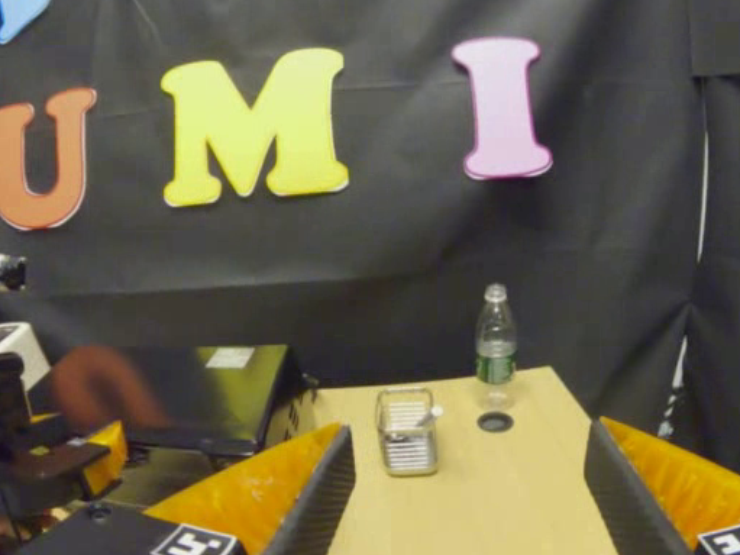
The distance from the camera to the spot at x=355, y=184 comes out to 82 centimeters.
The distance from the camera to the spot at x=374, y=322 comes out to 89 centimeters.
The distance from the camera to the spot at x=652, y=277 comes out to 87 centimeters.
The distance from the camera to the spot at x=165, y=406 comes out to 45 centimeters.
